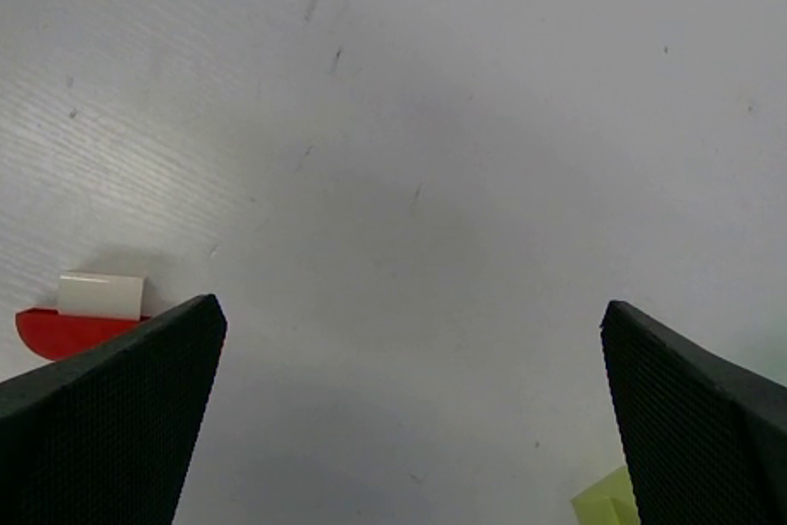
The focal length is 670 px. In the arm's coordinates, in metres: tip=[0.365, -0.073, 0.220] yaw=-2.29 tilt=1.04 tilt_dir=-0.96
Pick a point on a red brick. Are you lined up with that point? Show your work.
Red brick: pixel (74, 324)
Going straight down, the gripper lands at: (269, 305)
Error right in the picture: about -0.084 m
Error up in the picture: about -0.009 m
Picture right, in the arm's axes = (cos(yaw), sin(yaw)) = (cos(-2.29), sin(-2.29)) = (-0.659, -0.752)
Picture up, in the arm's axes = (-sin(yaw), cos(yaw)) = (0.752, -0.659)
Move = error right * picture right + error up * picture up = -0.084 * (-0.659, -0.752) + (-0.009) * (0.752, -0.659) = (0.049, 0.069) m
Target = tip + move = (0.365, -0.073) + (0.049, 0.069) = (0.414, -0.004) m
Length of the move = sqrt(0.049^2 + 0.069^2) = 0.085 m
Lined up (within 0.02 m)? 0.085 >= 0.02, so no
